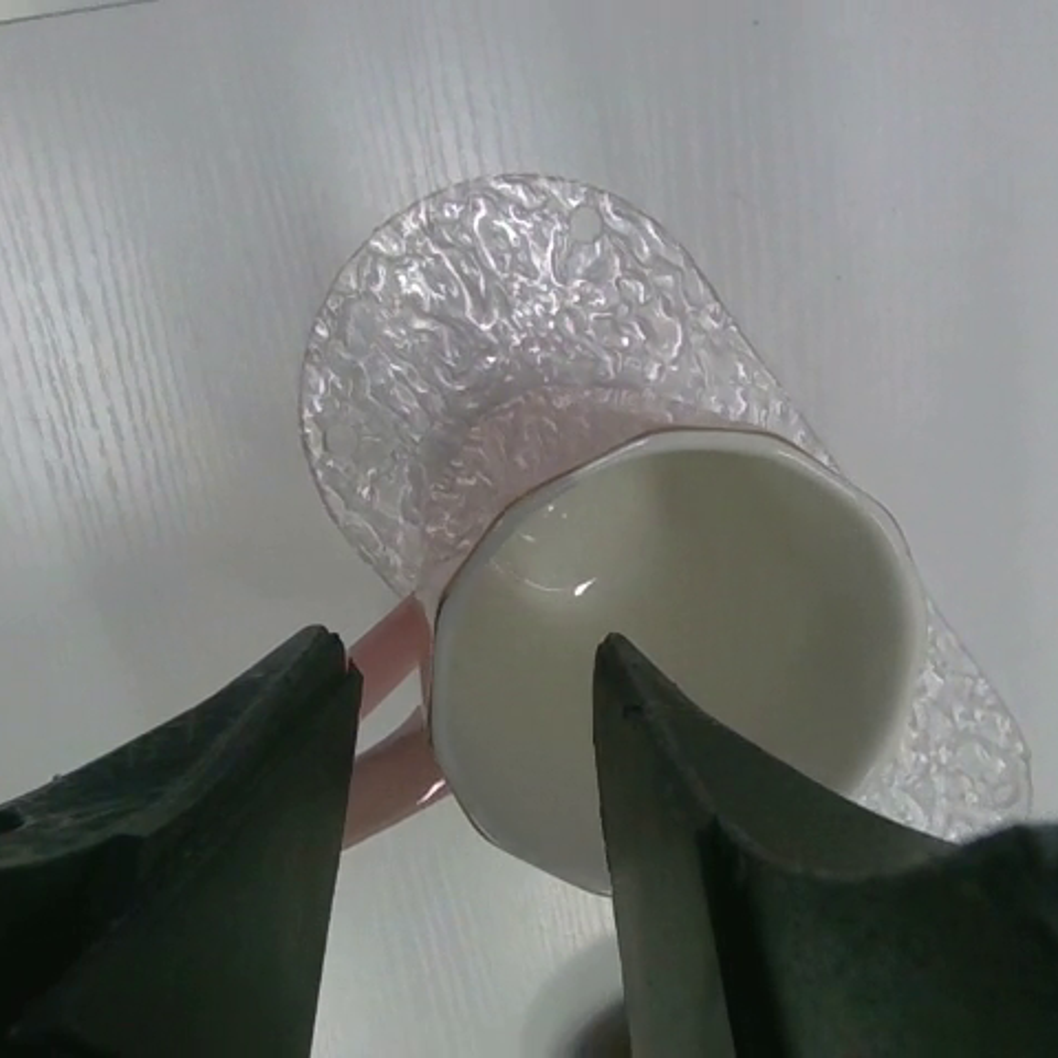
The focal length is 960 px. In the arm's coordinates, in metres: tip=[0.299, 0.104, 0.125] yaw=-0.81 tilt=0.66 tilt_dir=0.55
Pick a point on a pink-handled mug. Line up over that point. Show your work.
Pink-handled mug: pixel (702, 664)
Going straight down, the gripper lands at: (421, 503)
Error right in the image ≈ 0.053 m
Error up in the image ≈ -0.021 m
Image right, in the arm's axes = (cos(yaw), sin(yaw)) = (cos(-0.81), sin(-0.81)) = (0.689, -0.724)
Image up, in the arm's axes = (-sin(yaw), cos(yaw)) = (0.724, 0.689)
Move = error right × image right + error up × image up = 0.053 × (0.689, -0.724) + (-0.021) × (0.724, 0.689) = (0.021, -0.053) m
Target = tip + move = (0.299, 0.104) + (0.021, -0.053) = (0.320, 0.051) m
Distance to move = √(0.021² + (-0.053)²) = 0.057 m
Lined up before moving (within 0.02 m)? 0.057 ≥ 0.02, so no
